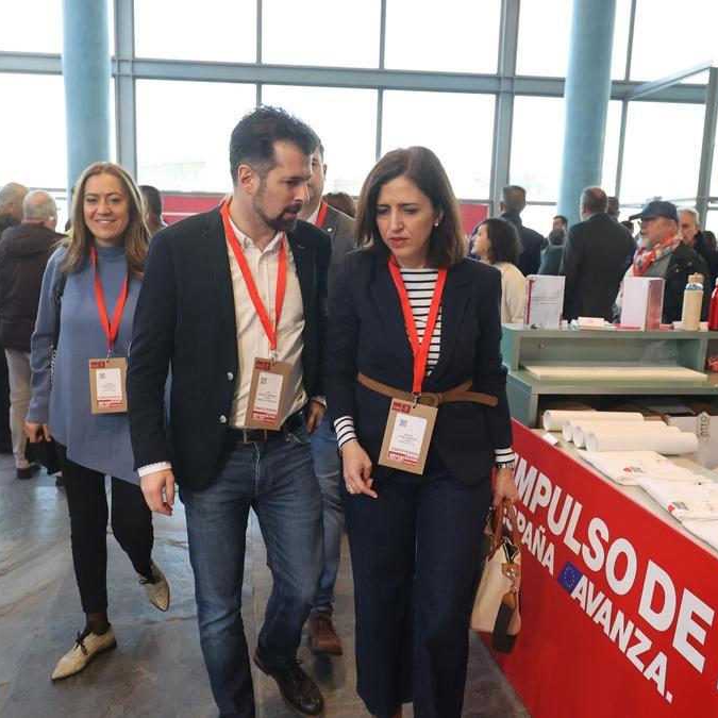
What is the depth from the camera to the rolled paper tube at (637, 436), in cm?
230.5
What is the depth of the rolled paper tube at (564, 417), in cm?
241.2
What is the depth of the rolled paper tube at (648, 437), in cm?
227.5
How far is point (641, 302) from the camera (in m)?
2.799
